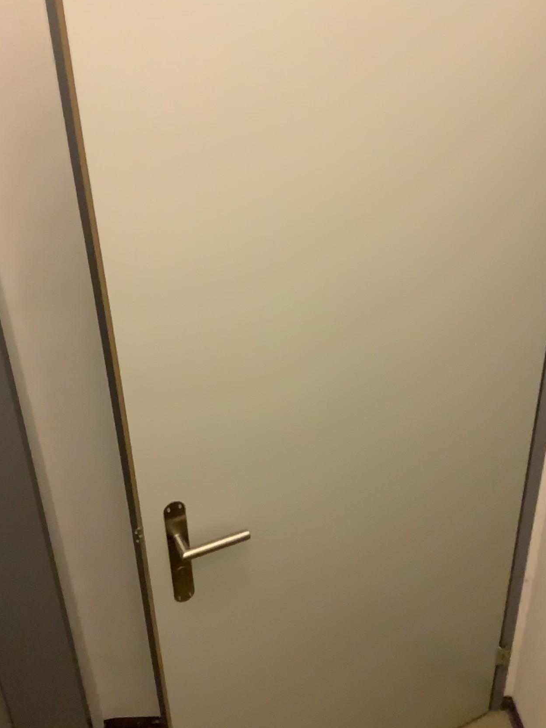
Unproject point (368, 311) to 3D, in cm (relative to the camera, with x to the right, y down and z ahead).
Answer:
(17, -9, 125)

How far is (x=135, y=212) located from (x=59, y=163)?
1.39 ft

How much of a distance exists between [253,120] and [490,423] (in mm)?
877

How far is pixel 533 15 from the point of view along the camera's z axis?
1163 millimetres

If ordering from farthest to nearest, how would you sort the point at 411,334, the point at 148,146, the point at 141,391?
the point at 411,334
the point at 141,391
the point at 148,146

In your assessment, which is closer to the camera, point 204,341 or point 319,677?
point 204,341

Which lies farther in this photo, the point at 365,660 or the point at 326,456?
the point at 365,660

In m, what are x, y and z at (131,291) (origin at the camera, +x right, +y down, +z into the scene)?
(-0.21, -0.11, 1.03)

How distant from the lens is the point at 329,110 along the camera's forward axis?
41.9 inches

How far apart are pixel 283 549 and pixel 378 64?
0.90 m

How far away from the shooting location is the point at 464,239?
129 centimetres

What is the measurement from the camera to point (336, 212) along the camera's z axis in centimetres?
114

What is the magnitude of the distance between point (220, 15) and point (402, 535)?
1.10m

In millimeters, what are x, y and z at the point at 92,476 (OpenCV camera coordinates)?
(-425, 265, 1643)

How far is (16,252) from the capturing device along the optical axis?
1357 mm

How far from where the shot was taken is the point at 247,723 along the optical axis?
157 centimetres

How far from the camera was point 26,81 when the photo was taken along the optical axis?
1.24m

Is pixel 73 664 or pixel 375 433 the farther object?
pixel 73 664

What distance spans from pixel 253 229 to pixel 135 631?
1.25 meters

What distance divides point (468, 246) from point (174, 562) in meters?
0.80

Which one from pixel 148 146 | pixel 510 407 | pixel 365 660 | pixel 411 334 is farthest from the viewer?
pixel 365 660

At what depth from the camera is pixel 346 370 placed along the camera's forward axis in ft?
4.20

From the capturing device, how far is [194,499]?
126 cm
